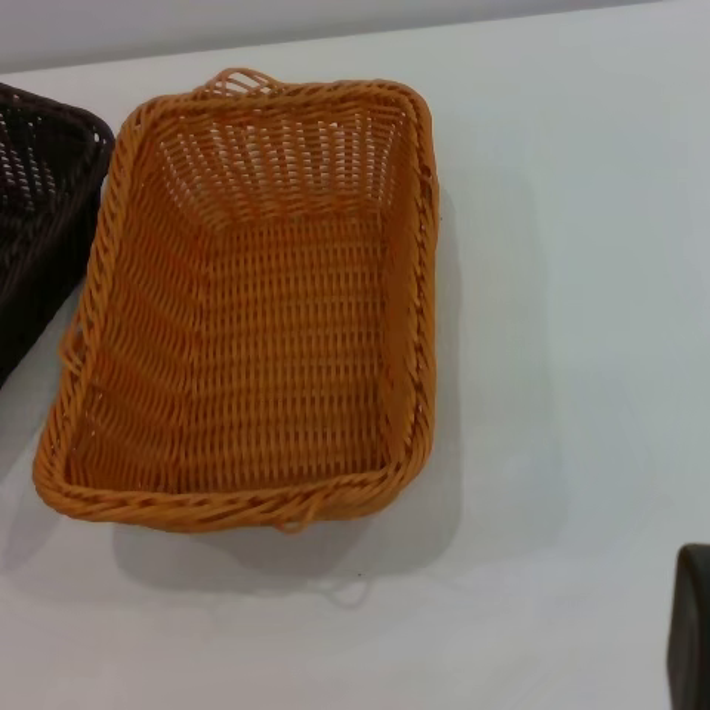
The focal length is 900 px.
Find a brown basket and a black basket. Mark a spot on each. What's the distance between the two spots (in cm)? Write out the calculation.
Brown basket: pixel (247, 383), depth ≈ 55.4 cm
Black basket: pixel (53, 144), depth ≈ 60.3 cm
Offset across the image ≈ 21.1 cm
Depth offset = 60.3 − 55.4 = 4.9 cm
Total distance = √(offset across the image² + depth offset²) = √(21.1² + 4.9²) = 21.7 cm
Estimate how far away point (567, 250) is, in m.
0.605
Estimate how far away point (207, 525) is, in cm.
41.6
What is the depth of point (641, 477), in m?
0.510
